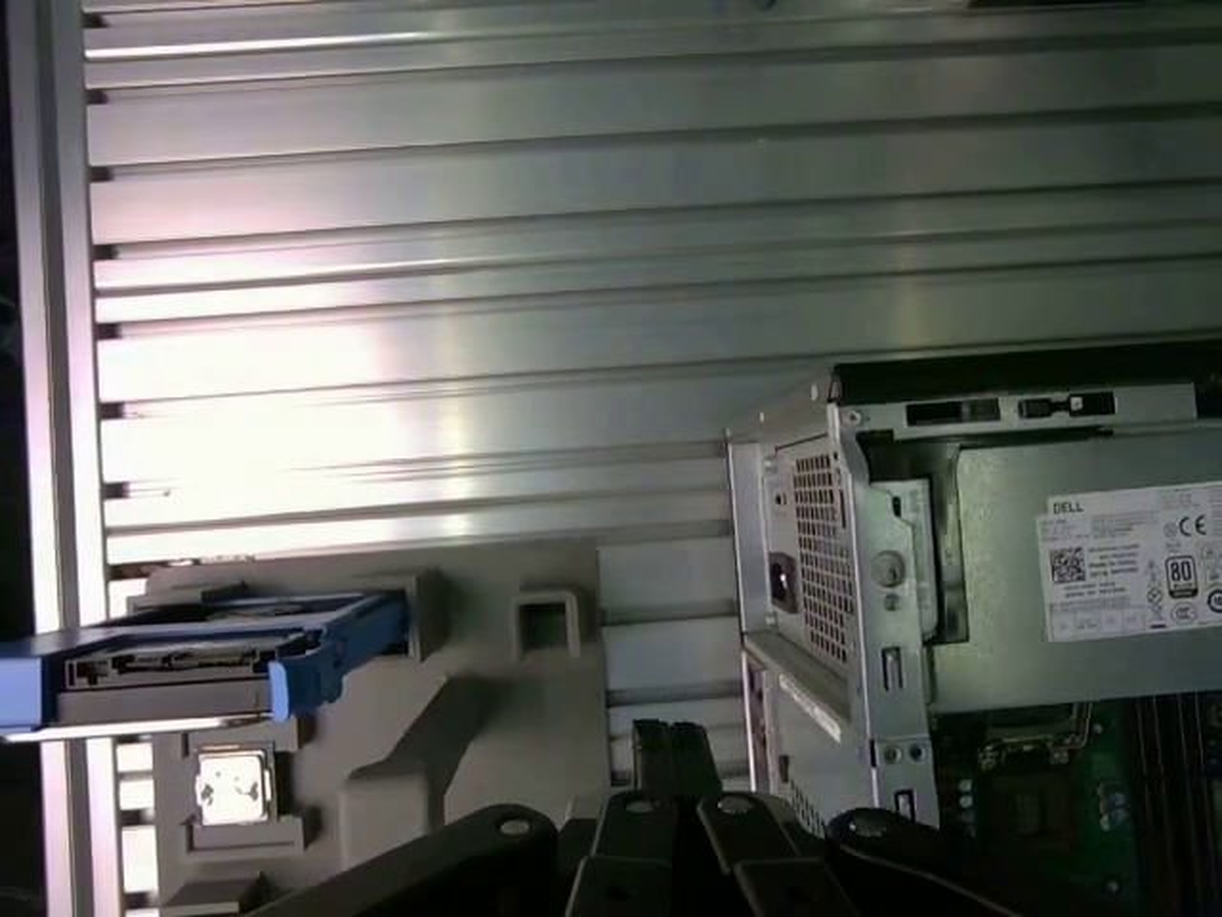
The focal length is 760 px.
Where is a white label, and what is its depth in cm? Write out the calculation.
Pixel: (1131, 558)
Edges: (1128, 492), (1140, 632)
Apparent span = sqrt((1140 - 1128)^2 + (632 - 492)^2) = 141 px
Actual span ≈ 4.1 cm
Distance = focal length * actual span / apparent span = 760 * 4.1 / 141 = 22.1 cm
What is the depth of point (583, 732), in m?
0.366
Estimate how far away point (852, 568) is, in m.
0.206
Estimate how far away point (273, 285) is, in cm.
37.6
